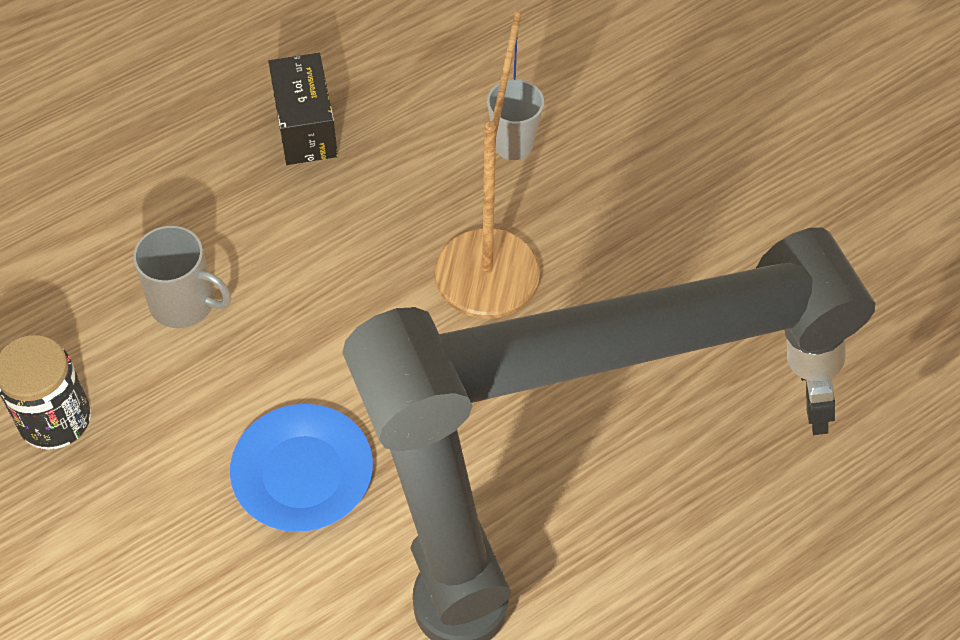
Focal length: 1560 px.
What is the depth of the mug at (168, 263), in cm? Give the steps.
Actual size ≈ 12.6 cm
Opposite edges: (150, 231), (200, 320)
Size in pixels = √((200 − 150)² + (320 − 231)²) = 102 px
Depth = focal length × actual size ÷ size in pixels = 1560 × 12.6 ÷ 102 = 192.7 cm
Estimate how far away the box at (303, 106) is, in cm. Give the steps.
Actual size ≈ 14.0 cm
Opposite edges: (294, 56), (313, 160)
Size in pixels = √((313 − 294)² + (160 − 56)²) = 106 px
Depth = focal length × actual size ÷ size in pixels = 1560 × 14.0 ÷ 106 = 206.0 cm
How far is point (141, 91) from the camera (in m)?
2.145
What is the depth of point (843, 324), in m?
1.483
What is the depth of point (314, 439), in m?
1.857
